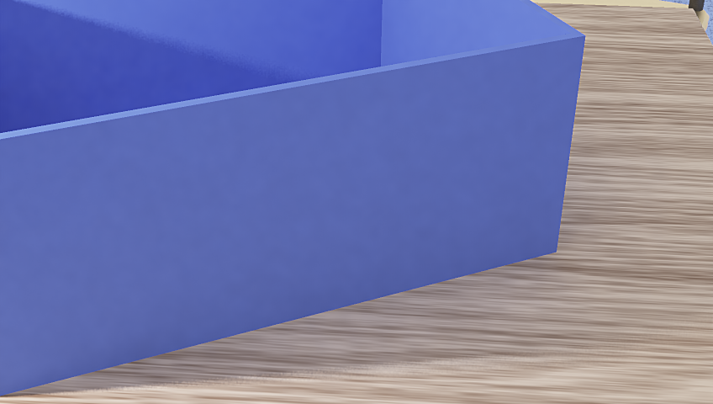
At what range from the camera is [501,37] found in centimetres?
77.5

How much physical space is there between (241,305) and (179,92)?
0.296 m

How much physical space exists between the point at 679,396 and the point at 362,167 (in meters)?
0.239

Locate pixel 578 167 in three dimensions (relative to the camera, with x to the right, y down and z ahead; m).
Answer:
(0.186, -0.029, 0.886)

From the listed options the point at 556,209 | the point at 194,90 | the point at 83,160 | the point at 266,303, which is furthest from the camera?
the point at 194,90

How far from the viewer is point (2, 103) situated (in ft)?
2.818

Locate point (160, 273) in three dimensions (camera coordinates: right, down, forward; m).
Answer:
(-0.119, 0.044, 0.645)

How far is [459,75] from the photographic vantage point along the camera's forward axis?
0.663 meters

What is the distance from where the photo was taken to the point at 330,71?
97.0 centimetres

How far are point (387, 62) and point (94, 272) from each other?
42.9cm

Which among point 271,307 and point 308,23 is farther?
point 308,23

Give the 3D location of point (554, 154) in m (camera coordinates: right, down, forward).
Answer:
(0.136, -0.033, 0.730)

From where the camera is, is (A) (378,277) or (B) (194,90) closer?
(A) (378,277)

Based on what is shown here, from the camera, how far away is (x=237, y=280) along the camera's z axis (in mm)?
671

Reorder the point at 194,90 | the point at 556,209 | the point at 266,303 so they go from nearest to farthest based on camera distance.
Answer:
the point at 266,303
the point at 556,209
the point at 194,90

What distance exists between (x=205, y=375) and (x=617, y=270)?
11.96 inches

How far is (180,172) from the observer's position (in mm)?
616

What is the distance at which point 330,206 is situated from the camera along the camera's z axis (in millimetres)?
673

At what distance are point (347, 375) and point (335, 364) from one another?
0.044 feet

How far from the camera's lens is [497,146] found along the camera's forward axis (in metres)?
0.705

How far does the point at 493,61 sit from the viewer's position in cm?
66.9

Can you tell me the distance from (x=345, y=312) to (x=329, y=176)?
0.346 ft

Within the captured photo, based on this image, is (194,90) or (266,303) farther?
(194,90)
